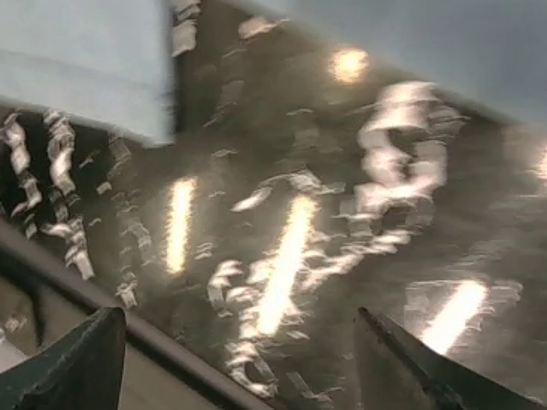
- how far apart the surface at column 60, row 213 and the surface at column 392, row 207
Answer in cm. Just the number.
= 20.5
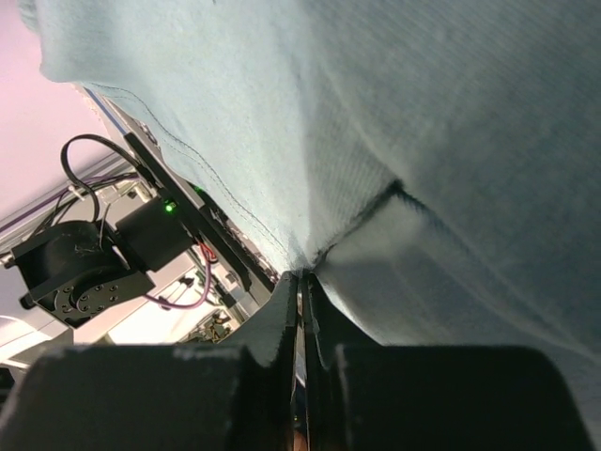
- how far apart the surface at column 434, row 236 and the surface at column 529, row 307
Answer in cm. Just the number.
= 2.1
